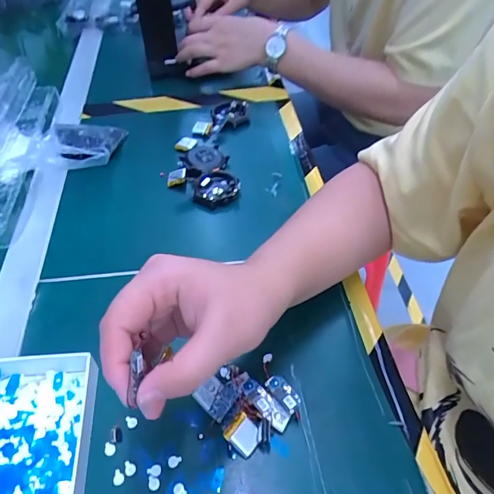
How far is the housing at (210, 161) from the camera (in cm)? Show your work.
Edge pixels: (185, 158), (228, 158)
True size ≈ 5.1 cm
Size in pixels = 228 − 185 = 43 px
Focal length ≈ 390 px
Depth = focal length × true size ÷ size in pixels = 390 × 5.1 ÷ 43 = 46.3 cm
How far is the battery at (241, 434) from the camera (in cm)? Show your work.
Edge pixels: (230, 421), (256, 449)
True size ≈ 2.6 cm
Size in pixels = √((256 − 230)² + (449 − 421)²) = 38 px
Depth = focal length × true size ÷ size in pixels = 390 × 2.6 ÷ 38 = 26.7 cm
